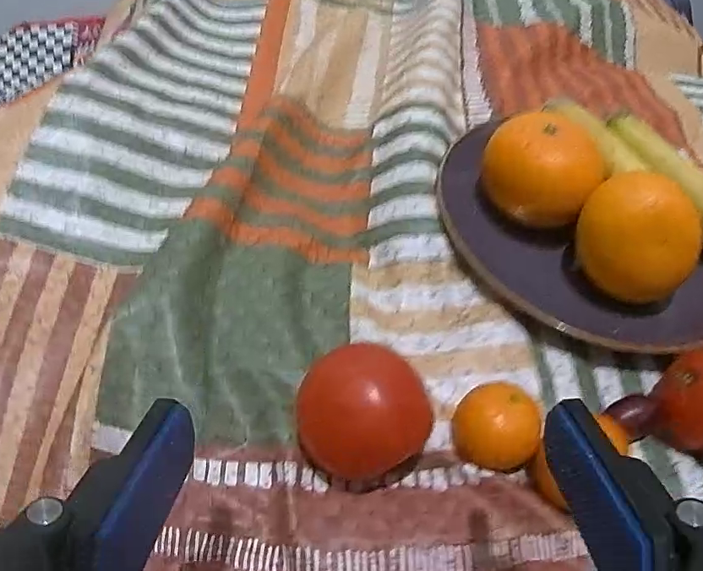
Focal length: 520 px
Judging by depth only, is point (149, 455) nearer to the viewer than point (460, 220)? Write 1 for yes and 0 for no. 1
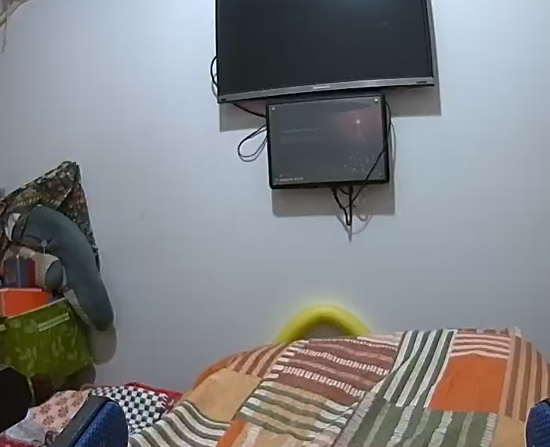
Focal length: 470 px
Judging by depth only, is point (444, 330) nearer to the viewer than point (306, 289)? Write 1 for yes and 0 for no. 1
